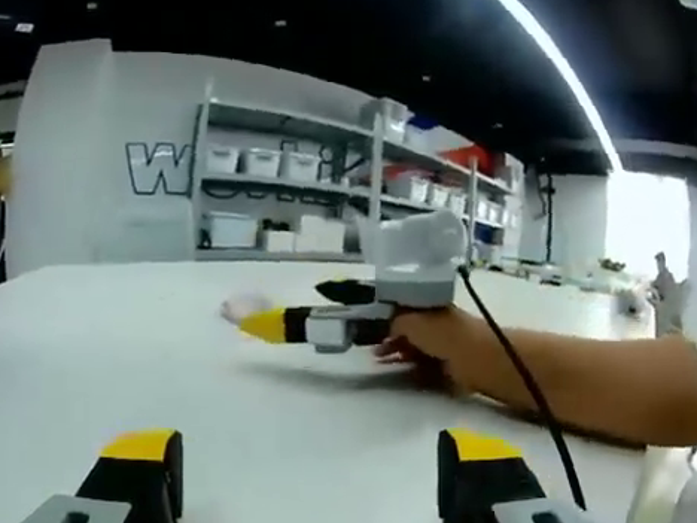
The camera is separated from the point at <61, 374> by 17.1 cm.
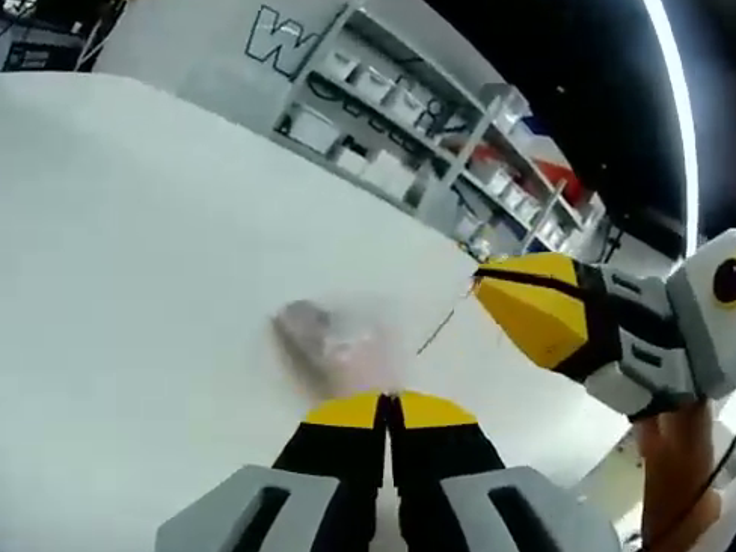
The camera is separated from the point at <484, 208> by 338.4 cm.
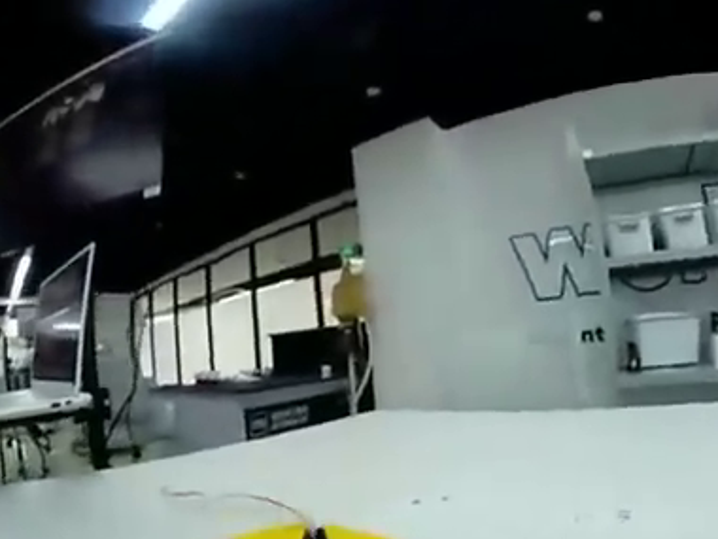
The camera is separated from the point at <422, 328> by 277.2 cm.
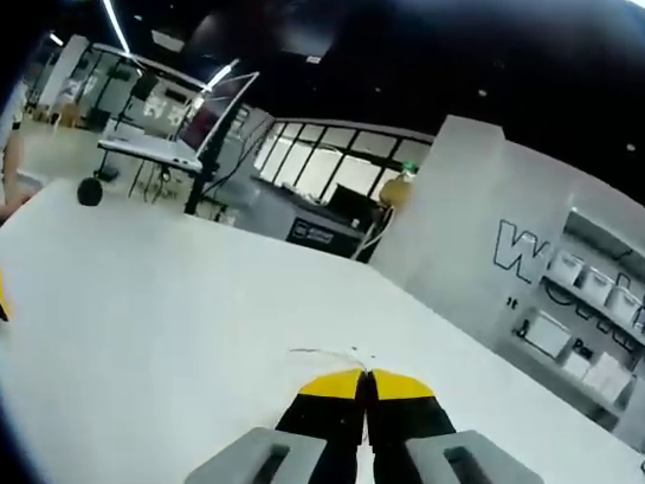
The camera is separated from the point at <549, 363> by 115.6 cm.
